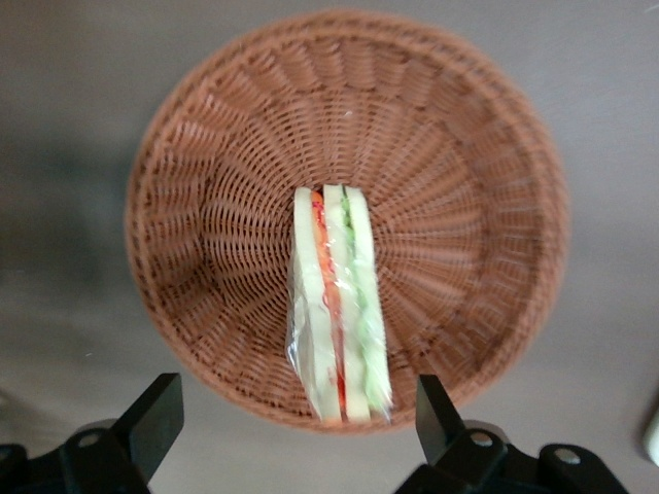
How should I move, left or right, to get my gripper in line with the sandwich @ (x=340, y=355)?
right
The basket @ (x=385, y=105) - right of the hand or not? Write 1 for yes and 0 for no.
1
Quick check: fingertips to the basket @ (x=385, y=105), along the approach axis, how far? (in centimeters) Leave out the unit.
13.6
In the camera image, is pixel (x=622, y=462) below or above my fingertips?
below
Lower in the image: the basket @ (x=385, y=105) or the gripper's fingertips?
the gripper's fingertips
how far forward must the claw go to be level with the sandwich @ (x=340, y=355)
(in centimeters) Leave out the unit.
6.3
